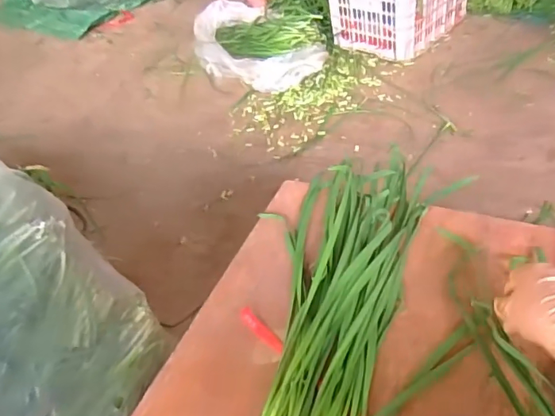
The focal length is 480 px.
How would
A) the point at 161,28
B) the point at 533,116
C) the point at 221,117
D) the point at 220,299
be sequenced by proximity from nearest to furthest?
the point at 220,299
the point at 533,116
the point at 221,117
the point at 161,28

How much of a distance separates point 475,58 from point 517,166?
595 millimetres

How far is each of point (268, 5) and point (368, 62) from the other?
0.497 metres

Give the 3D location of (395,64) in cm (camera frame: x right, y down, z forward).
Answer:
(42.2, -51.1, 167.2)

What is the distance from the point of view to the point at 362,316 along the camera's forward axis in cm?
51.5

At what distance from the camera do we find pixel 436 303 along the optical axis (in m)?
0.518

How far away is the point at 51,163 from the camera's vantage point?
1438mm

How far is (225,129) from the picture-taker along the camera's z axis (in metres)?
1.554

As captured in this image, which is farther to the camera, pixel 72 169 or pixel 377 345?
pixel 72 169

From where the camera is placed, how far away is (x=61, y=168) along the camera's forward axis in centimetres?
140.4

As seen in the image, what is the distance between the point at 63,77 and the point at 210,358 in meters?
1.799

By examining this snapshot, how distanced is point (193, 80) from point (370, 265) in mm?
1418

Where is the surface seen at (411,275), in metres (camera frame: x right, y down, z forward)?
(0.160, 0.079, 0.550)

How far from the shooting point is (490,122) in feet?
4.444

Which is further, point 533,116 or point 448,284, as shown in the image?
point 533,116

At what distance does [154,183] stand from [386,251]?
933 mm

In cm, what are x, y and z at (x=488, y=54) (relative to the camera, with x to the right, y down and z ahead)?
(75.6, -54.9, 164.3)

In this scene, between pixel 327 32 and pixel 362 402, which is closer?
pixel 362 402

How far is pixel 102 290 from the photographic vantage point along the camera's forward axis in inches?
24.97

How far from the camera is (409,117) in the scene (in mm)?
1441

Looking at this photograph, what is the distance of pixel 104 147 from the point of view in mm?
1532

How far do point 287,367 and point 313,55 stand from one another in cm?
138.8

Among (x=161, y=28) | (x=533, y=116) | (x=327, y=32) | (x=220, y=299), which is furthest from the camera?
(x=161, y=28)
